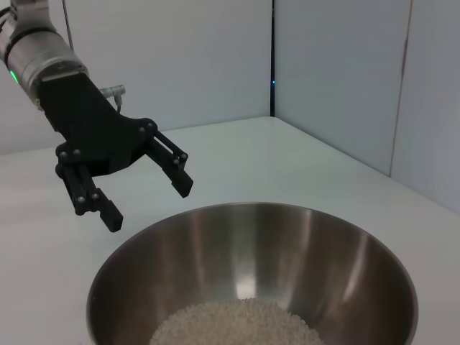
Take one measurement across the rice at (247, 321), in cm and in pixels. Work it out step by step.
True size ≈ 12.1 cm
Opposite edges: (164, 321), (304, 321)
Size in the image = 304 - 164 = 140 px
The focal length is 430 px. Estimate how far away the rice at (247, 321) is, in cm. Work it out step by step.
Depth = focal length * true size / size in the image = 430 * 12.1 / 140 = 37.2 cm
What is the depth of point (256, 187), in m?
0.642
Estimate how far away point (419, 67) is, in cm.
56.9
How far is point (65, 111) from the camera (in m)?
0.366
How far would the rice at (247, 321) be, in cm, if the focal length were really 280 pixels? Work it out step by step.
Depth = focal length * true size / size in the image = 280 * 12.1 / 140 = 24.2 cm
